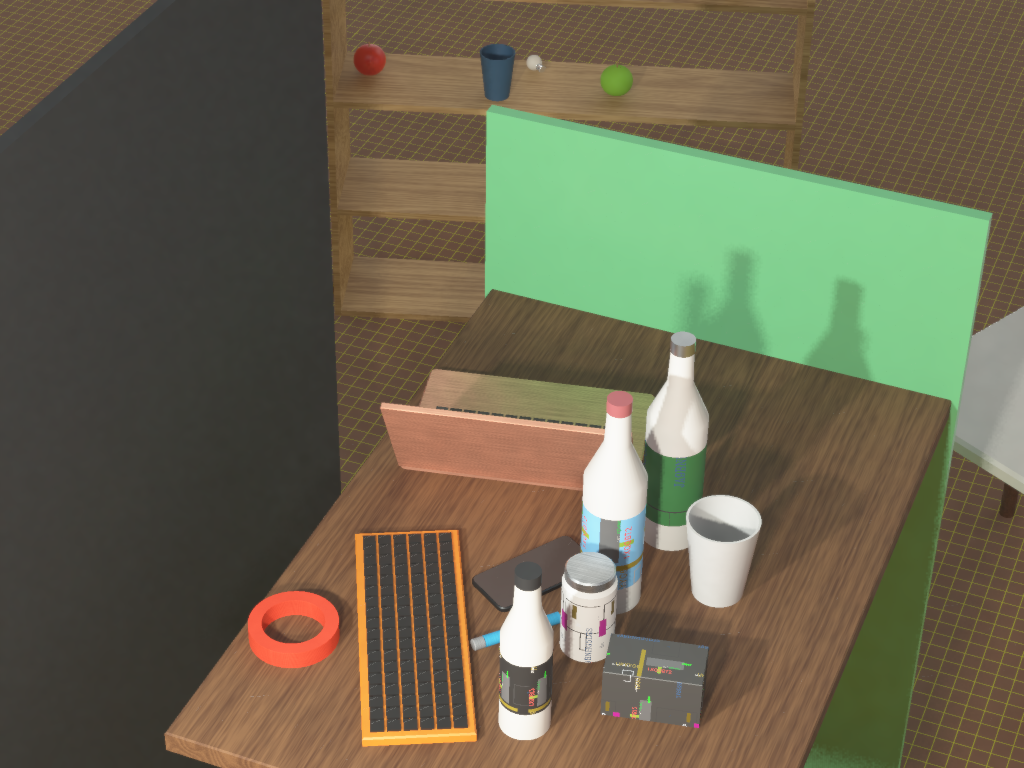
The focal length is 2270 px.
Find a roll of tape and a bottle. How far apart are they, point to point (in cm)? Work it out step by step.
Roll of tape: pixel (297, 650), depth ≈ 266.8 cm
Bottle: pixel (675, 449), depth ≈ 275.9 cm
Difference in the image plane ≈ 50.8 cm
Depth difference = 275.9 − 266.8 = 9.1 cm
Distance = √(difference in the image plane² + depth difference²) = √(50.8² + 9.1²) = 51.6 cm
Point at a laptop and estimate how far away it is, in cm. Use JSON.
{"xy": [506, 437], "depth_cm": 282.1}
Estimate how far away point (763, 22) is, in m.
5.667
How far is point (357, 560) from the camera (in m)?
2.812
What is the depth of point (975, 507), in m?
4.167
